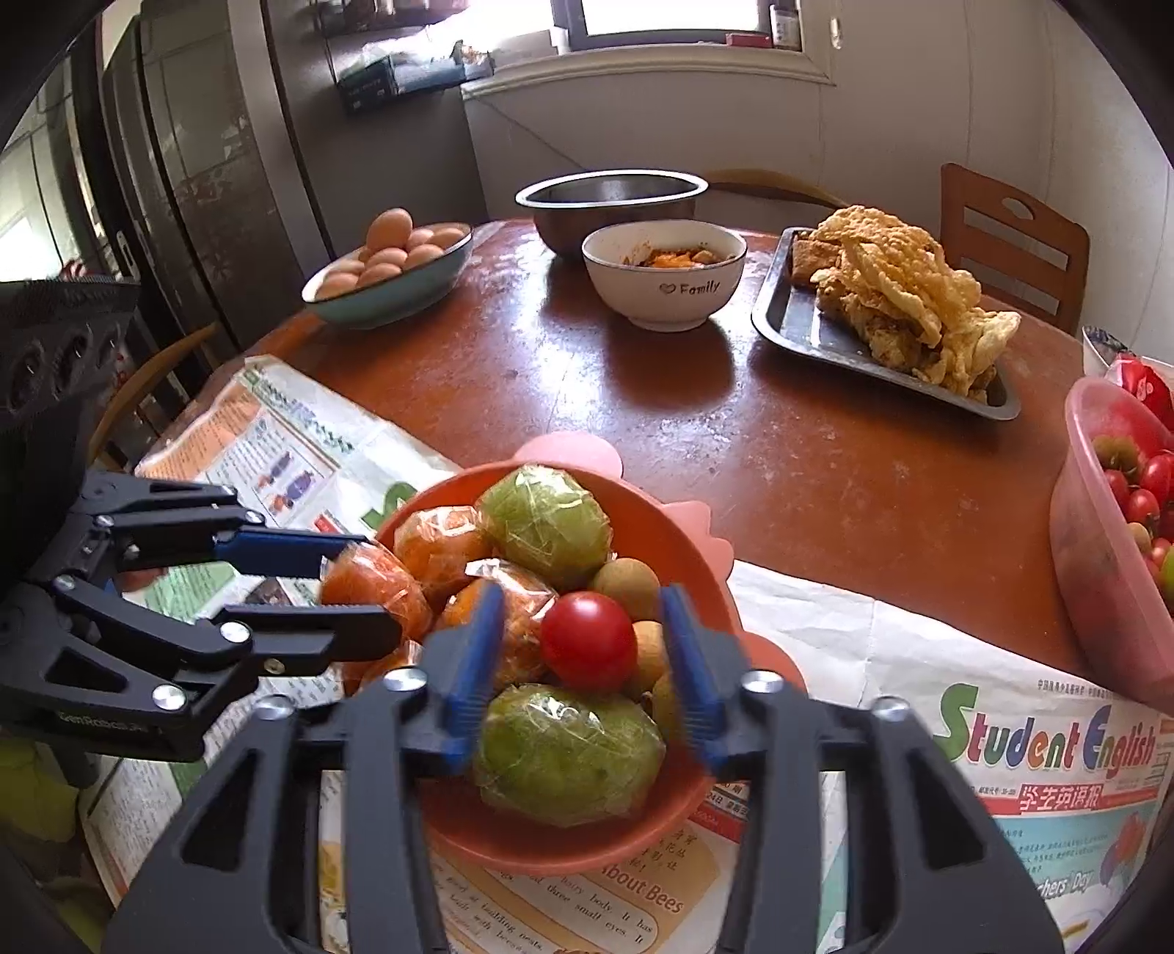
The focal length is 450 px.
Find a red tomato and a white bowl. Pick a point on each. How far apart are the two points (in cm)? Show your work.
Red tomato: pixel (588, 637), depth ≈ 11.6 cm
White bowl: pixel (658, 299), depth ≈ 26.0 cm
Gap across the image ≈ 16.2 cm
Depth gap = 26.0 − 11.6 = 14.4 cm
Distance = √(gap across the image² + depth gap²) = √(16.2² + 14.4²) = 21.7 cm
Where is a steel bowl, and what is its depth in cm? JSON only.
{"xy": [569, 207], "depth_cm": 32.5}
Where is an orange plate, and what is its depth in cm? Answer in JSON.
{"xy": [462, 826], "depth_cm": 10.3}
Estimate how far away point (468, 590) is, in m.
0.141
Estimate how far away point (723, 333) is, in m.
0.294
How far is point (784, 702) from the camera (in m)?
0.067
